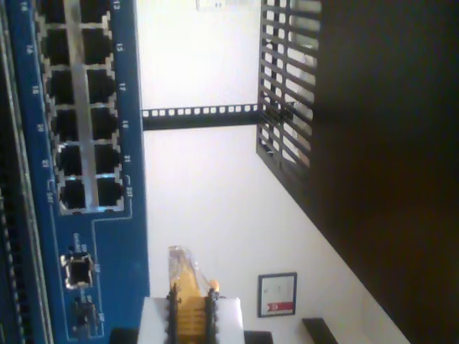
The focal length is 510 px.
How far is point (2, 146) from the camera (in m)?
0.181
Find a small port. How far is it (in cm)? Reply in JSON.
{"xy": [103, 121], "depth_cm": 19.4}
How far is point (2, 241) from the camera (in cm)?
19.4
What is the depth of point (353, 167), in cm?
36.3
